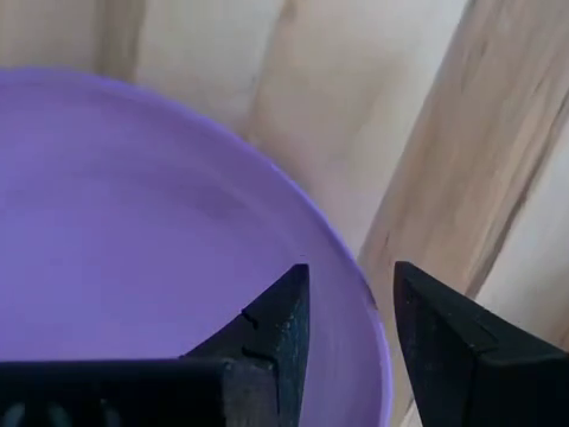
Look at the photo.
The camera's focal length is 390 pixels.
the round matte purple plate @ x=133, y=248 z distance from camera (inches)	6
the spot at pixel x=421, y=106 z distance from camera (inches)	5
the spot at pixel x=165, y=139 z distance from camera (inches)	5
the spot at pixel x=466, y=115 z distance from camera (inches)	4
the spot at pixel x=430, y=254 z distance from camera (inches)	5
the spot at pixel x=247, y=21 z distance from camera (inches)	5
